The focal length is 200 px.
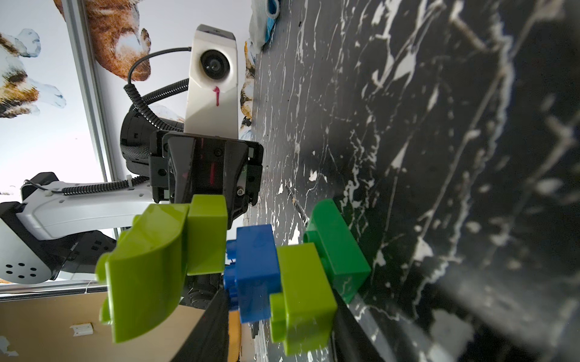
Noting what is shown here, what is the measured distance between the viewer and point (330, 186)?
11.0 centimetres

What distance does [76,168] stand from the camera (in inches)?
24.03

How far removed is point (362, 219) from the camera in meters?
0.08

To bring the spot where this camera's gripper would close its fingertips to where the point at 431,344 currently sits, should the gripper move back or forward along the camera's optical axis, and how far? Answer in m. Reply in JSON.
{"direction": "back", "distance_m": 0.040}

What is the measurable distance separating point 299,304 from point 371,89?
0.08m

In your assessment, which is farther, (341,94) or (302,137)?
(302,137)

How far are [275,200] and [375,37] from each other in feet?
0.59

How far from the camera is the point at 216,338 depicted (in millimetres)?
70

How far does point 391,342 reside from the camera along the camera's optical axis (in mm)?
68

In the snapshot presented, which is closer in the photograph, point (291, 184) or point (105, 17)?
point (291, 184)

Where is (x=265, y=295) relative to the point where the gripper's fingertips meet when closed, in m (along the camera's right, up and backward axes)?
(-0.007, 0.012, 0.019)

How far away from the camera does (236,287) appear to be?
75mm

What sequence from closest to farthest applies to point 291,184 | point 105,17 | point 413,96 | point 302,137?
1. point 413,96
2. point 302,137
3. point 291,184
4. point 105,17

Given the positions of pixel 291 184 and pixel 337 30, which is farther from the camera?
pixel 291 184

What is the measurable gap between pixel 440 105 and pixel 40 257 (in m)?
0.42

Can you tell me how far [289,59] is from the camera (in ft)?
0.61

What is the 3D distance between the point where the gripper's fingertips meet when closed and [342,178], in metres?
0.06

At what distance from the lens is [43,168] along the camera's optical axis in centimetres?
59.1

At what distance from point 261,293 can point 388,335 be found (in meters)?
0.05

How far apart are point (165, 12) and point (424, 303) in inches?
28.65

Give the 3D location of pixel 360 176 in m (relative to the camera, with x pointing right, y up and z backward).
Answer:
(0.033, 0.003, -0.085)

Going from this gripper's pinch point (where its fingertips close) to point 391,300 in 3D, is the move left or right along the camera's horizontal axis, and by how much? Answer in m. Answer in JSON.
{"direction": "right", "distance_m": 0.036}

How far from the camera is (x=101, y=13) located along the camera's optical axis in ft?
1.64

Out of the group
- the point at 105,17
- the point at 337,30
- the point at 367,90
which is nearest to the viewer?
the point at 367,90

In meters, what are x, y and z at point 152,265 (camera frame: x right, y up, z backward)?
(-0.045, -0.026, -0.070)

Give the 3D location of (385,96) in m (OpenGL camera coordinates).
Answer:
(0.037, 0.029, -0.072)
